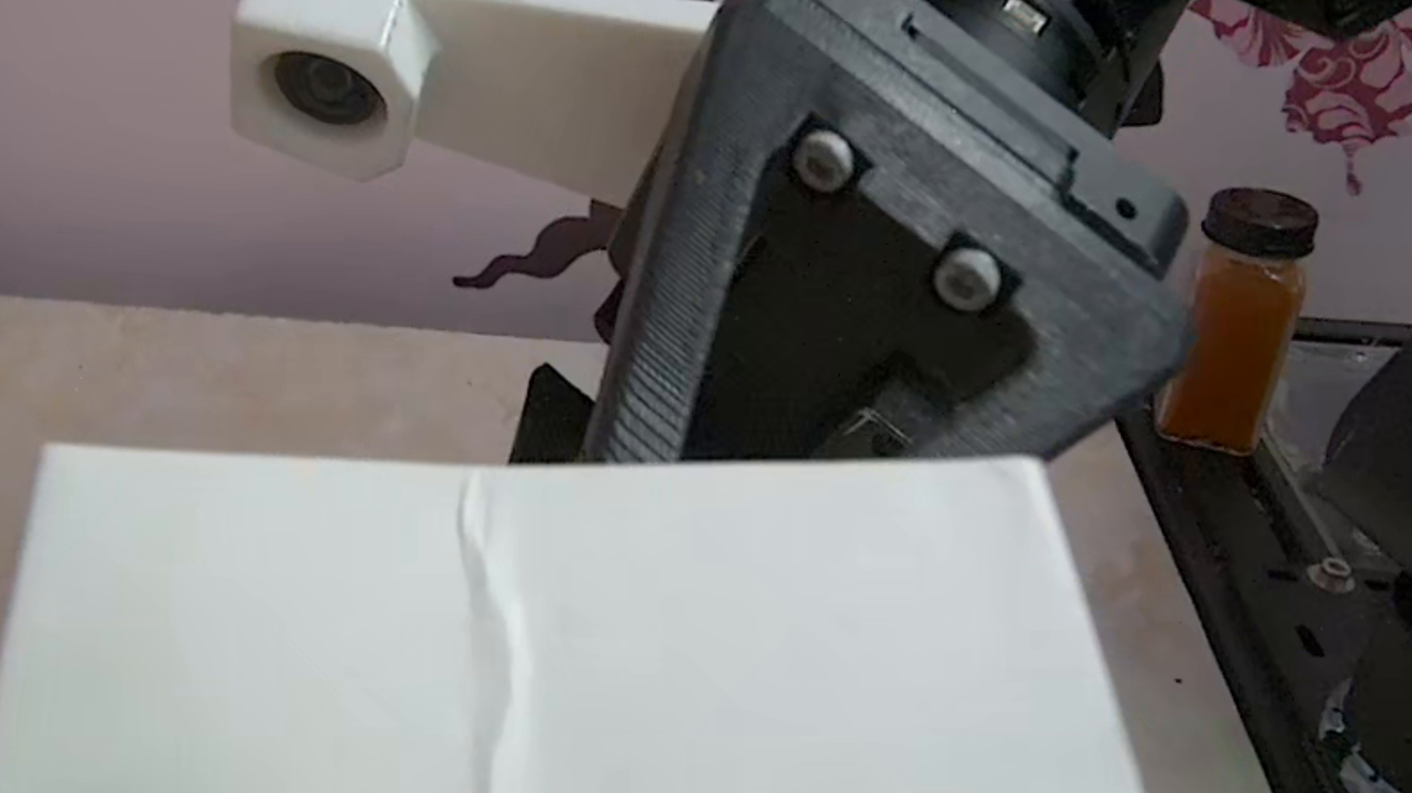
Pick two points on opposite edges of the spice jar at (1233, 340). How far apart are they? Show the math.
True size ≈ 11.5 cm
Opposite edges: (1208, 446), (1271, 189)
Size in the image = √((1271 - 1208)² + (446 - 189)²) = 265 px
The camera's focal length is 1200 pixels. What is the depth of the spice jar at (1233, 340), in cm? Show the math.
Depth = focal length · true size / size in the image = 1200 · 11.5 / 265 = 52.1 cm
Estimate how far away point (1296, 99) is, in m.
0.627
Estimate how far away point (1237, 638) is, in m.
0.466
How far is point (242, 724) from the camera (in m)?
0.069
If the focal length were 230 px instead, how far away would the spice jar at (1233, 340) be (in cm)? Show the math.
Depth = focal length · true size / size in the image = 230 · 11.5 / 265 = 10.0 cm
